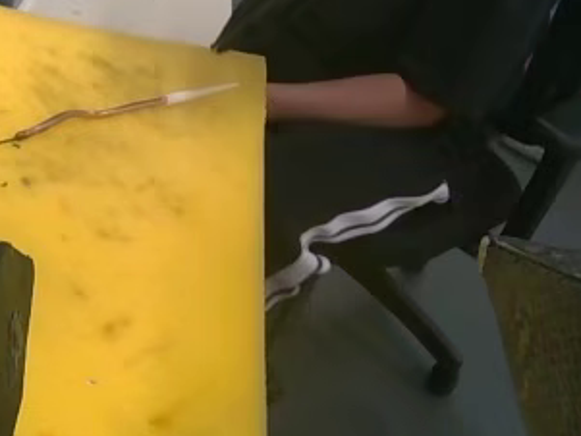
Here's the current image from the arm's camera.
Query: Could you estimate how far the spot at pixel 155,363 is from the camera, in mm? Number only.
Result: 224
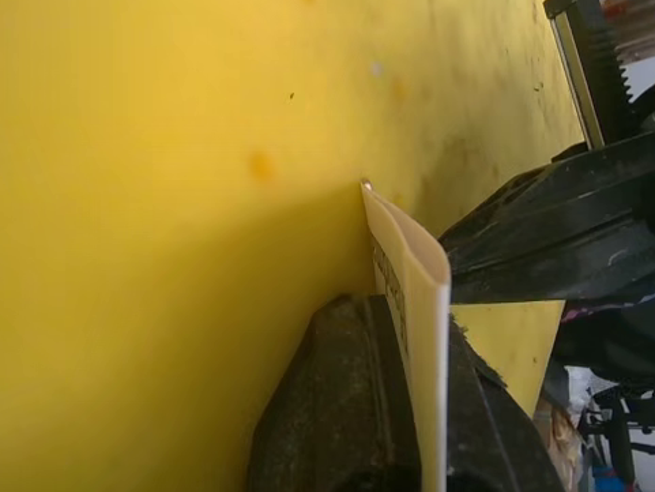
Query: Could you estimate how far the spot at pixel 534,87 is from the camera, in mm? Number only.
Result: 254
